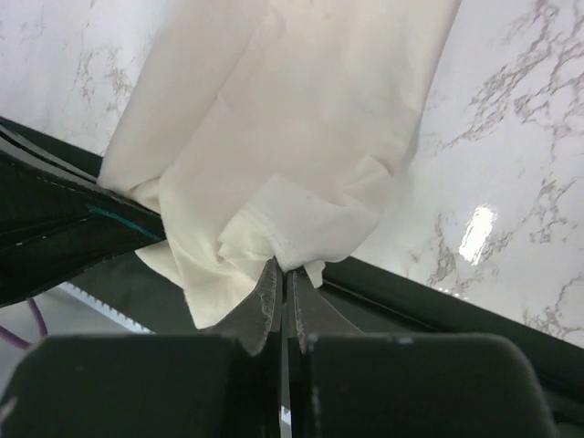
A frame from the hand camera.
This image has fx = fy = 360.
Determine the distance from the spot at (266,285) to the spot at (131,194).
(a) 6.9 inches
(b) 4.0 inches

b

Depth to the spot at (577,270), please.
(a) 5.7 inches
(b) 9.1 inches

b

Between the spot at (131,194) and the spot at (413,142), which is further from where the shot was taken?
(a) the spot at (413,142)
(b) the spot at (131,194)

a

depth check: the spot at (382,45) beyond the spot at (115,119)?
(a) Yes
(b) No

b

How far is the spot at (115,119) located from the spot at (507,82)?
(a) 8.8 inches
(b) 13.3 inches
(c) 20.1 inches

b

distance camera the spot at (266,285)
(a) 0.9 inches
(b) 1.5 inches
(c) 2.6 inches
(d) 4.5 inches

d

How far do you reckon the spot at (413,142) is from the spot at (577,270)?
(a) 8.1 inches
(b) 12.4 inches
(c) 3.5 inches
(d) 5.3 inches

d

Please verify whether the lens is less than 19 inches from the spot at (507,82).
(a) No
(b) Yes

b

